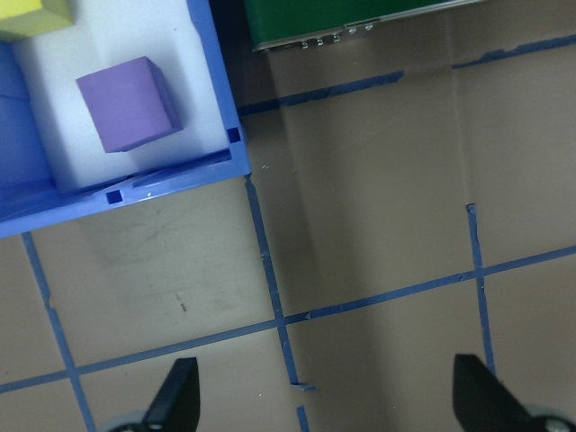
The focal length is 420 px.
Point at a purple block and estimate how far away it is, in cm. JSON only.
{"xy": [130, 107], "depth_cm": 34.4}
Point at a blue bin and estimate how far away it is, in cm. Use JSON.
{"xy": [31, 184], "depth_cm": 36.2}
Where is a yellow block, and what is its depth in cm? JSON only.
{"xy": [24, 18], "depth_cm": 32.8}
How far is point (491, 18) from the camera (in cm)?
43.5
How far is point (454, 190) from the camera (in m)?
0.469
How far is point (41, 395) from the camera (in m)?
0.478
